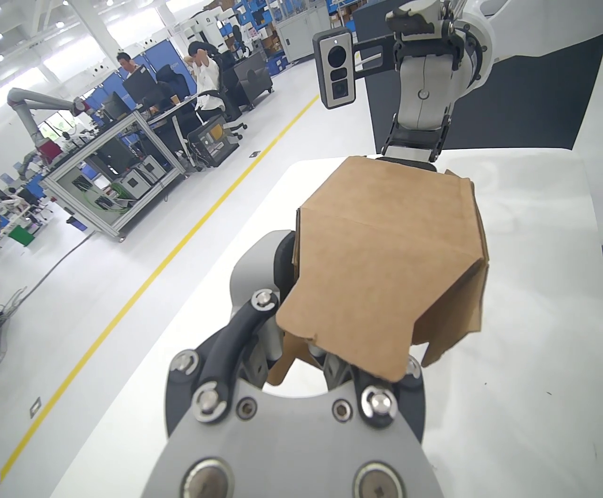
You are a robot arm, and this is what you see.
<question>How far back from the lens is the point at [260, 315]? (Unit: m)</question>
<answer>0.08</answer>
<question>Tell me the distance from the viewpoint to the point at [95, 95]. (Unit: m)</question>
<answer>5.21</answer>
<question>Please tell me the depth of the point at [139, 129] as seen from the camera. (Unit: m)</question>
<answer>2.66</answer>
